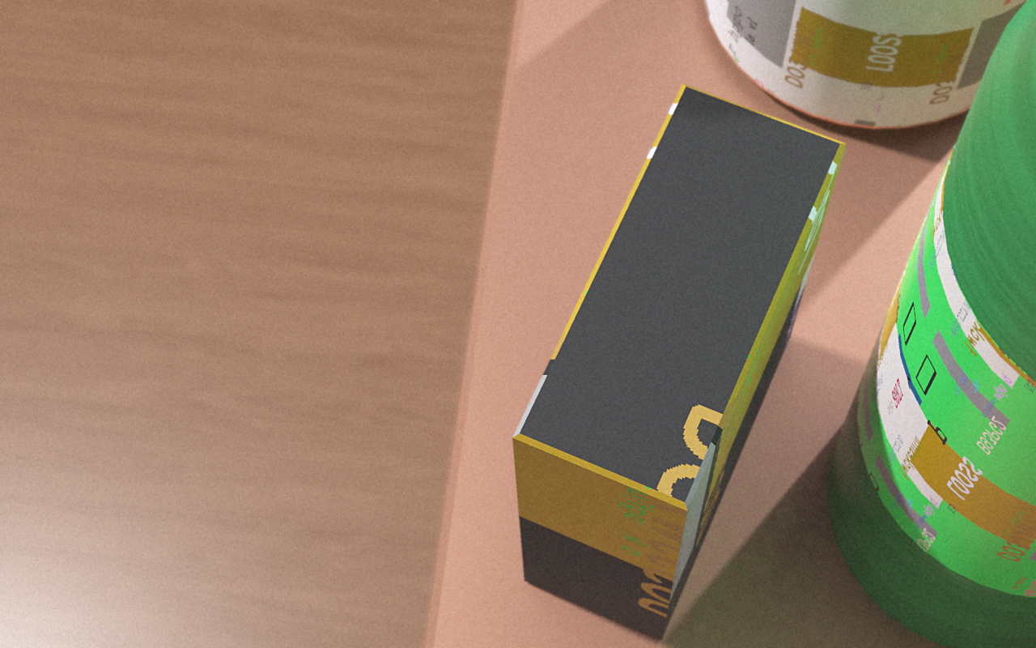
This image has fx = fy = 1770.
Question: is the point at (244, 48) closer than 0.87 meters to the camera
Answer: No.

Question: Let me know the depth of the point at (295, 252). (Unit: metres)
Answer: About 1.176 meters.

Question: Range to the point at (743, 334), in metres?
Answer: About 0.267 meters.

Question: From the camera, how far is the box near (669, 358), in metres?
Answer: About 0.266 meters.

